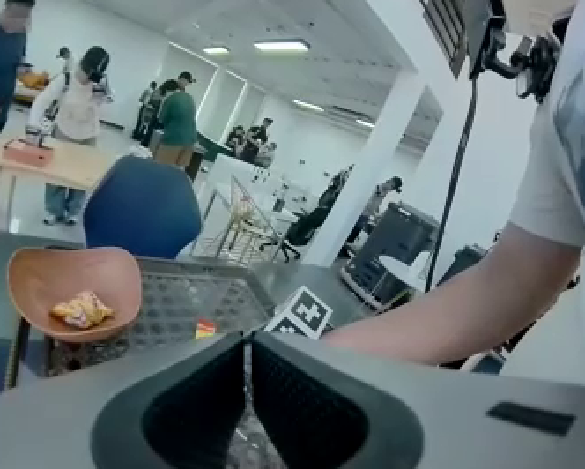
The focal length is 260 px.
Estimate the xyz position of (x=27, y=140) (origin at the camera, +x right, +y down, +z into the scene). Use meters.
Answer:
(-1.575, -0.539, 1.053)

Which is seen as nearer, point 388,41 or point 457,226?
point 388,41

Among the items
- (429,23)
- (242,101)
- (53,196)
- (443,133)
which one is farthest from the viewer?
(242,101)

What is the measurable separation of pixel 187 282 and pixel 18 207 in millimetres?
2301

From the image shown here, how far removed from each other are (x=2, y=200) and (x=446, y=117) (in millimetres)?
5004

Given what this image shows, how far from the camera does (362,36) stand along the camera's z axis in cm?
271.6

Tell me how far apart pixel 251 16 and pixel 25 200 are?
12.424 feet

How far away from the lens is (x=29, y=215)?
1607 millimetres

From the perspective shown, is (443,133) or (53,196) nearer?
(53,196)

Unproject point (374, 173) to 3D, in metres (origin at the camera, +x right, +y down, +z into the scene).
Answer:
(0.917, -0.656, 2.894)

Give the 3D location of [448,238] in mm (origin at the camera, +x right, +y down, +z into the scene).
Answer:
(1821, 78, 2994)

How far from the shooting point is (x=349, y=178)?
116.94 inches

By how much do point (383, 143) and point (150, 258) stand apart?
8.969 ft

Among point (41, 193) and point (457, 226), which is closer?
point (41, 193)

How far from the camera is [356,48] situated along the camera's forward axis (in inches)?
121.20

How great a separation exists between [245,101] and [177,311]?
5119mm

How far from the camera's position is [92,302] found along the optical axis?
39.4 centimetres

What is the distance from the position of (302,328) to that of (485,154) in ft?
11.380

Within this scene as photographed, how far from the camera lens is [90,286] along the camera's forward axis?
1.470ft

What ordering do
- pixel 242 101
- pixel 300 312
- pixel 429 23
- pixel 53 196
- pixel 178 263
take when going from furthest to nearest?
1. pixel 242 101
2. pixel 429 23
3. pixel 53 196
4. pixel 178 263
5. pixel 300 312

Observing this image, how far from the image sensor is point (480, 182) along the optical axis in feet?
9.270

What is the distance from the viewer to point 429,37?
2.339 meters

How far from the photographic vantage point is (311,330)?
1.304 ft
